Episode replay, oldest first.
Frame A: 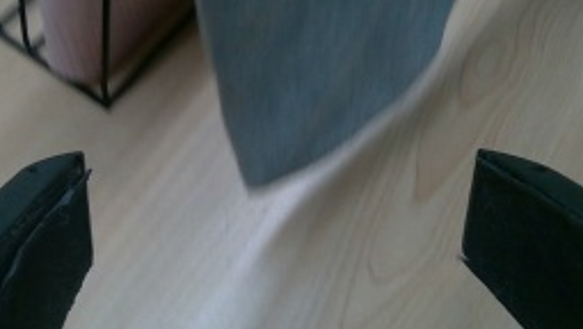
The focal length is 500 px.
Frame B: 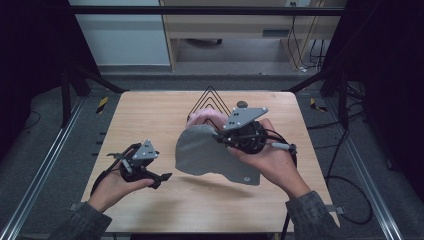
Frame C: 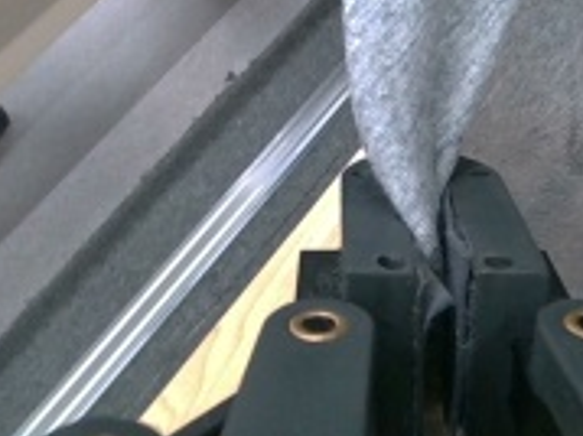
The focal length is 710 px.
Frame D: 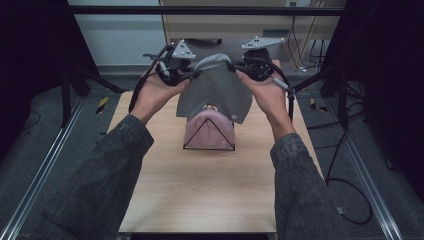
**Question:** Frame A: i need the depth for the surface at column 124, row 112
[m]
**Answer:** ~0.251 m

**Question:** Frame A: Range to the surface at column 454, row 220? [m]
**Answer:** ~0.231 m

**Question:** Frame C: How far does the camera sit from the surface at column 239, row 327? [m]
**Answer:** ~0.491 m

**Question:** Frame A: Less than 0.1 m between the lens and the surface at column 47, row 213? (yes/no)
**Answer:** yes

